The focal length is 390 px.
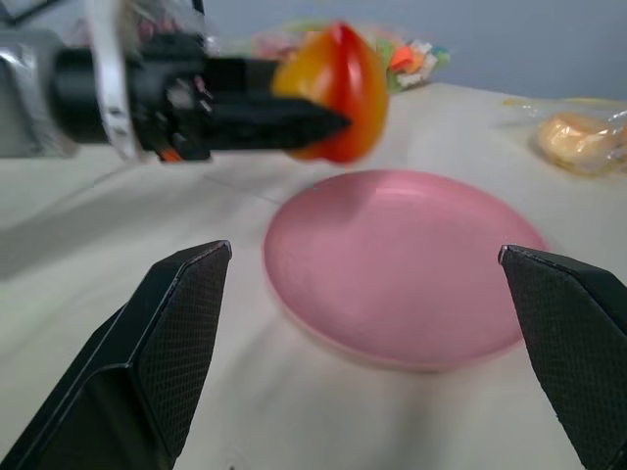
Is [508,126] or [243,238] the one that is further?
[508,126]

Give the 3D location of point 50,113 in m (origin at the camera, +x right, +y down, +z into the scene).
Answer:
(-0.126, -0.060, 0.187)

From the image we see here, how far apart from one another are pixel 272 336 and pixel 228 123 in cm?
12.7

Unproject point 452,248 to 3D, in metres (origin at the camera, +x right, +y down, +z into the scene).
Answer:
(0.111, 0.011, 0.297)

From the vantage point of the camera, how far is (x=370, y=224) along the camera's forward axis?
1.053 feet

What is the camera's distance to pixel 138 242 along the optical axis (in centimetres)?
31.7

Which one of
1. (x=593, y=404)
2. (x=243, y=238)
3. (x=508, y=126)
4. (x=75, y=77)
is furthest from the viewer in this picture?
(x=508, y=126)

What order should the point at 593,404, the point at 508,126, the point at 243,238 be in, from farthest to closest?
the point at 508,126 → the point at 243,238 → the point at 593,404

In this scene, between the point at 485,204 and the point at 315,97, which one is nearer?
the point at 315,97

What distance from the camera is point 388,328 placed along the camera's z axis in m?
0.237

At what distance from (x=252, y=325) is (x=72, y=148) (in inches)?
5.68

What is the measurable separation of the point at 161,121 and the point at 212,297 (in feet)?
0.421

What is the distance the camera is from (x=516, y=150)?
43.1 centimetres

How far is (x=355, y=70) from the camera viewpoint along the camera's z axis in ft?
0.659

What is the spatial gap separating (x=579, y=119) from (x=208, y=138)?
38.1cm

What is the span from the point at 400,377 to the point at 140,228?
0.245 m

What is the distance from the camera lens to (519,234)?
0.293 m

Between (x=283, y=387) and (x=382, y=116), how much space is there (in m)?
0.163

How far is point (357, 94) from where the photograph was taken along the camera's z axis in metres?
0.203

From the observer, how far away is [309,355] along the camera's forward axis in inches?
8.88

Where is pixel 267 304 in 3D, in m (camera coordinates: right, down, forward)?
(-0.027, 0.046, 0.257)

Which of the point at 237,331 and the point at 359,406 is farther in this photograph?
the point at 237,331

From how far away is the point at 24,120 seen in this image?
0.188 meters
